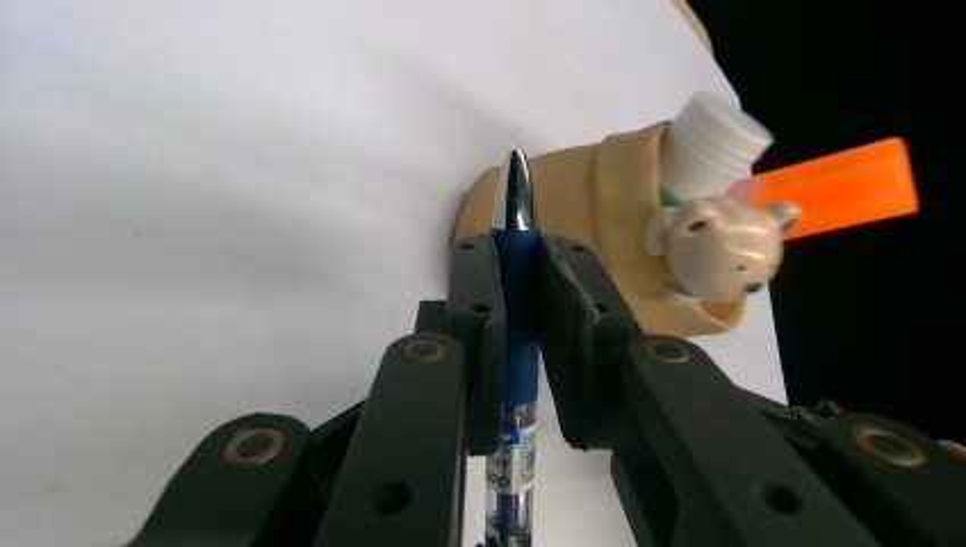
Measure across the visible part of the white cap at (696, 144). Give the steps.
Real span: about 2.6 cm
Edges: (671, 125), (742, 178)
Span in pixels = sqrt((742 - 671)^2 + (178 - 125)^2) = 89 px
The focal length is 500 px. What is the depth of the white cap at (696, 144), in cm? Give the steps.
Depth = focal length * real span / span in pixels = 500 * 2.6 / 89 = 14.6 cm
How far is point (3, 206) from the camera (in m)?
0.097
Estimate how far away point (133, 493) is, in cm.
10.4
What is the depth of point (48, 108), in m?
0.105
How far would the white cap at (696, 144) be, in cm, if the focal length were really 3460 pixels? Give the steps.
Depth = focal length * real span / span in pixels = 3460 * 2.6 / 89 = 101.1 cm
